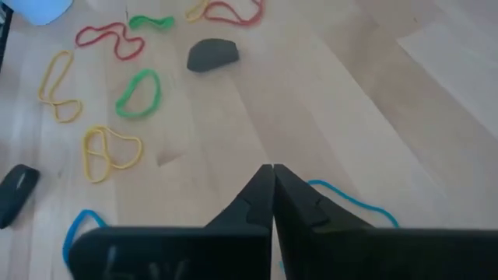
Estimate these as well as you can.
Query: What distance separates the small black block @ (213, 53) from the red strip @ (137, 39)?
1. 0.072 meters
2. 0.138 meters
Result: 2. 0.138 meters
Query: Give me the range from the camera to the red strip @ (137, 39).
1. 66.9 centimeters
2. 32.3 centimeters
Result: 2. 32.3 centimeters
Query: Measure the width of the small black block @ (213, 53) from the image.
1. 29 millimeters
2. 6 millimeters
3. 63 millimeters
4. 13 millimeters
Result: 1. 29 millimeters
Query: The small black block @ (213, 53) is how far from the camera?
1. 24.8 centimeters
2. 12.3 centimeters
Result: 1. 24.8 centimeters
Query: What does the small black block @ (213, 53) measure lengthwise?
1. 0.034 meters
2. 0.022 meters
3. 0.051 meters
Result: 3. 0.051 meters
